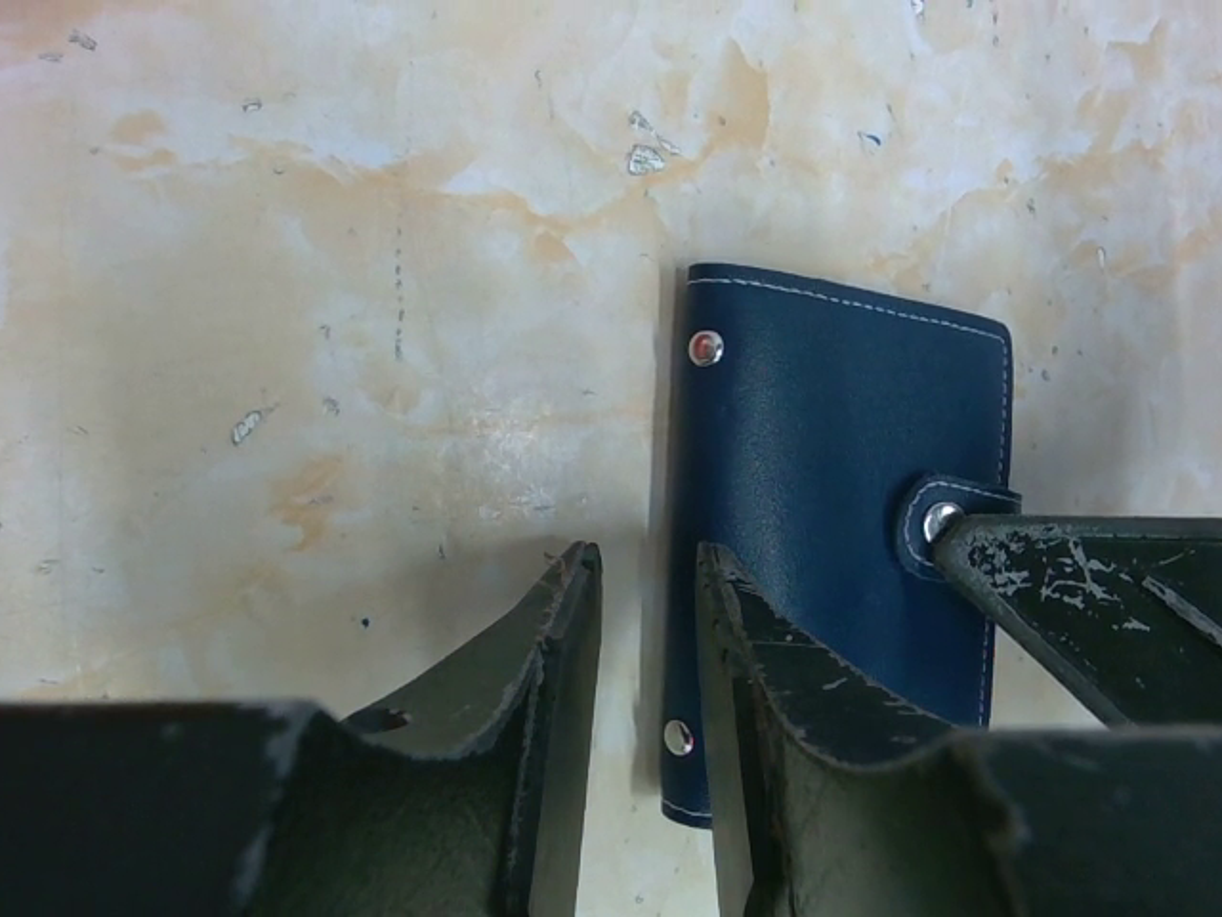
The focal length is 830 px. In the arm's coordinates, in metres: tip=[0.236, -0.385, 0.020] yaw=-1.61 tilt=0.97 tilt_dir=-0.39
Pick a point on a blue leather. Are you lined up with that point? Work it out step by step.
Blue leather: pixel (846, 409)
Going straight down, the gripper lands at: (621, 560)
Offset right in the picture ≈ 0.044 m
Offset up in the picture ≈ 0.030 m
Picture right, in the arm's axes = (cos(yaw), sin(yaw)) = (cos(-1.61), sin(-1.61)) = (-0.039, -0.999)
Picture up, in the arm's axes = (-sin(yaw), cos(yaw)) = (0.999, -0.039)
Move = offset right × picture right + offset up × picture up = 0.044 × (-0.039, -0.999) + 0.030 × (0.999, -0.039) = (0.028, -0.045) m
Goal = tip + move = (0.236, -0.385) + (0.028, -0.045) = (0.264, -0.430) m
Distance to move = √(0.028² + (-0.045)²) = 0.053 m
Lined up (within 0.02 m)? 0.053 ≥ 0.02, so no
